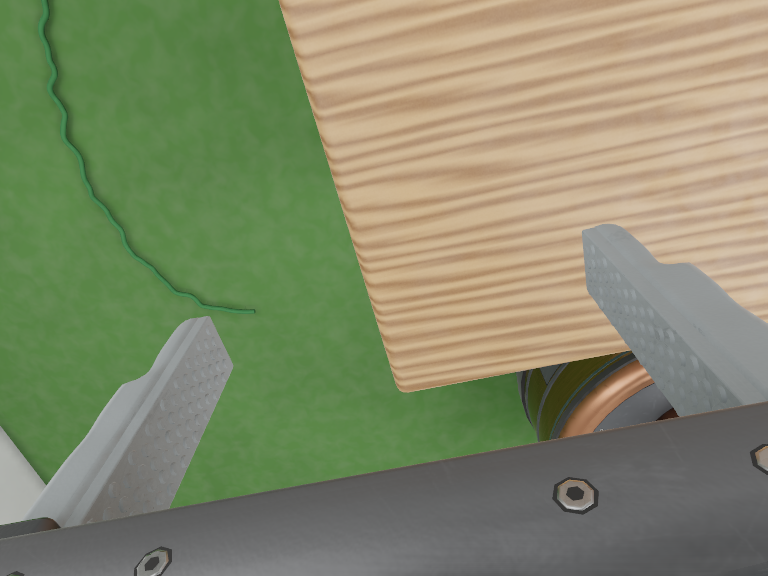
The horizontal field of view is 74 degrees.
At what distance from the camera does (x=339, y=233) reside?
1.276 meters

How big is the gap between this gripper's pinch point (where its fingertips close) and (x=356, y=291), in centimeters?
119.9

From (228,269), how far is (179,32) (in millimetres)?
554

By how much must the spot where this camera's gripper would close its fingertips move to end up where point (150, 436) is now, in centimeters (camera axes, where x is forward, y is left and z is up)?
(-3.8, 5.6, -2.9)

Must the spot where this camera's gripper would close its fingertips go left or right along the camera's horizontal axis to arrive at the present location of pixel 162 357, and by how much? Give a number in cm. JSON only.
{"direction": "left", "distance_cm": 6.3}

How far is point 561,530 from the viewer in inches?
2.06

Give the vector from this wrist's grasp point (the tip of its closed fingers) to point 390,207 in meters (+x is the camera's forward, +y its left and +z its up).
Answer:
(0.321, -0.003, 0.079)

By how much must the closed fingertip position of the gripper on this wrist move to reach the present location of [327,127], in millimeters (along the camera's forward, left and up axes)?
(290, 52, 144)

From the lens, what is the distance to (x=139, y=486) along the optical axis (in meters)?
0.108

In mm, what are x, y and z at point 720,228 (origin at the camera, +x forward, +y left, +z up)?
(476, -315, 56)

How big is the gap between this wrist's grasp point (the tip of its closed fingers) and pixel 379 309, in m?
0.373

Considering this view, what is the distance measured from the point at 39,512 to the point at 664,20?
1.598 ft

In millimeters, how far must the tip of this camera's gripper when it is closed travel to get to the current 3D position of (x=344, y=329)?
1261

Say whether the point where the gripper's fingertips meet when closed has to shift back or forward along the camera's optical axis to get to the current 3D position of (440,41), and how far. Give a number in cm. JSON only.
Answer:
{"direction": "forward", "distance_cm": 25.8}

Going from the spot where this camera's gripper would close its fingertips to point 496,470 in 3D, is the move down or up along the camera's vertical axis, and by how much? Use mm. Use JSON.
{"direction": "down", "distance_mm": 17}

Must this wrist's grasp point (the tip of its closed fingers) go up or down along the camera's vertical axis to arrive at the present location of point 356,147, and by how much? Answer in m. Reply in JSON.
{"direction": "up", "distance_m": 0.129}

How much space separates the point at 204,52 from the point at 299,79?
208mm

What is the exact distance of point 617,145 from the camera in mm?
444

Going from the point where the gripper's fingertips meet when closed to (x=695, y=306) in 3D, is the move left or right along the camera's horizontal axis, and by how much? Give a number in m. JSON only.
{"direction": "right", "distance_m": 0.057}

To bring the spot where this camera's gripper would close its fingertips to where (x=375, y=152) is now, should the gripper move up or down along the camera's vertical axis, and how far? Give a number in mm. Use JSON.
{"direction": "up", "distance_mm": 125}
